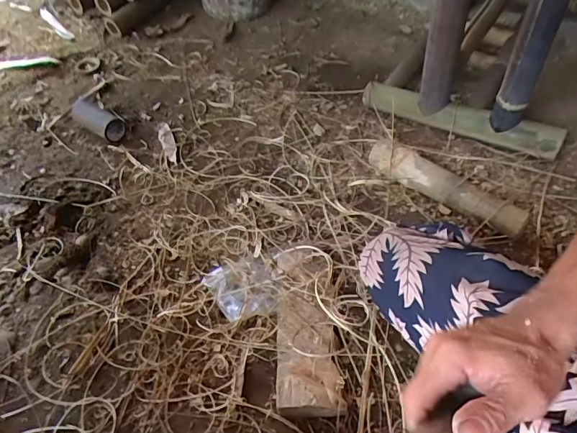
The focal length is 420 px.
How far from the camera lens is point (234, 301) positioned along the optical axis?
0.791 metres

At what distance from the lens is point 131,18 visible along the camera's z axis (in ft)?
4.780

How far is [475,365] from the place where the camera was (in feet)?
0.897

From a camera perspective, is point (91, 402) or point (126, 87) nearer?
point (91, 402)

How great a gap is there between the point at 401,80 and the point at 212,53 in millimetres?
611

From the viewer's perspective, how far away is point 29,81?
1329 millimetres

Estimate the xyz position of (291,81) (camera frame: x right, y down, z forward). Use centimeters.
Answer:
(1.0, -39.7, 123.8)

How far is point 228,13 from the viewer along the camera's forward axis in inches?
54.30

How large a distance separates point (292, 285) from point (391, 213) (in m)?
0.310

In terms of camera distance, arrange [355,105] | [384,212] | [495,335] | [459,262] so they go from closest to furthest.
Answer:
[495,335]
[459,262]
[384,212]
[355,105]

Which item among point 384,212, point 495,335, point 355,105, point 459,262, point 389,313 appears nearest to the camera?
point 495,335

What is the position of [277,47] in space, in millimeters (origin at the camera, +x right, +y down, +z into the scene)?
(-35, -530, 1321)

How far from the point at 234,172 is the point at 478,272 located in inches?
25.43

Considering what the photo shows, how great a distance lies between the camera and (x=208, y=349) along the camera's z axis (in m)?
0.742

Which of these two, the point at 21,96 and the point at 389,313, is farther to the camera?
the point at 21,96

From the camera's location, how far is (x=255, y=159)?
1.041 meters

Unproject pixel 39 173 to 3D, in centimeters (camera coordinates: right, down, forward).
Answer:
(-62.8, -10.8, 106.3)

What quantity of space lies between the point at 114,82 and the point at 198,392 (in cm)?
99.2

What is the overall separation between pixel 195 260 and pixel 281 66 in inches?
27.58

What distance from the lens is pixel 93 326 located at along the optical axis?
78.4 cm

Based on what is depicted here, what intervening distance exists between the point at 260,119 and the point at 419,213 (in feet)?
1.658

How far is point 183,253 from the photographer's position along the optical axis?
0.884 metres

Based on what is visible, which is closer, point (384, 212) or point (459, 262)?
point (459, 262)
